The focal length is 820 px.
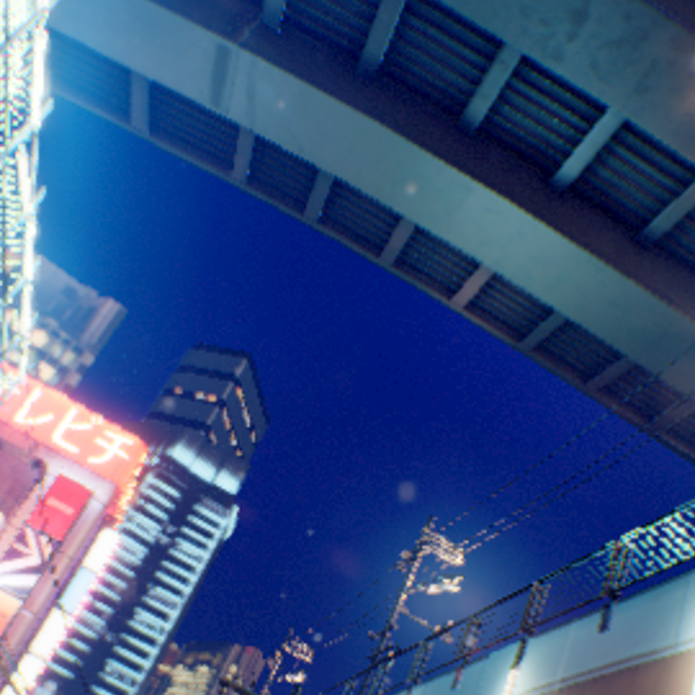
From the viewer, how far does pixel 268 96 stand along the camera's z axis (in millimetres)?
23413

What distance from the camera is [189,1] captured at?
23305 mm

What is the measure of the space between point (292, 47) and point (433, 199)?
208 inches

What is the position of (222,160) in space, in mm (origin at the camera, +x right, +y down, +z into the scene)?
(-4125, -5485, 27974)

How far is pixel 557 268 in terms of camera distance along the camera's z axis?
77.9 ft

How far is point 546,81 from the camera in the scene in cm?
2221

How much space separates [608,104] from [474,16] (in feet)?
11.5

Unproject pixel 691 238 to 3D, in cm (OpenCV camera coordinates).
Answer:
(891, -245, 2367)

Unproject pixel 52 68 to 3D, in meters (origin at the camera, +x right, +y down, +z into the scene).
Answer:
(-9.41, -8.29, 27.87)

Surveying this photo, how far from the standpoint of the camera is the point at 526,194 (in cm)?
2338

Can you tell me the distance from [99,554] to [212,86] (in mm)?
39978

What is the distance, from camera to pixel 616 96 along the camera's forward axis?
20233 millimetres

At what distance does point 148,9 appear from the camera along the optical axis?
905 inches

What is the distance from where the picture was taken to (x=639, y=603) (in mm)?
12745

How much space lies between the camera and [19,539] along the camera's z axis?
5079cm
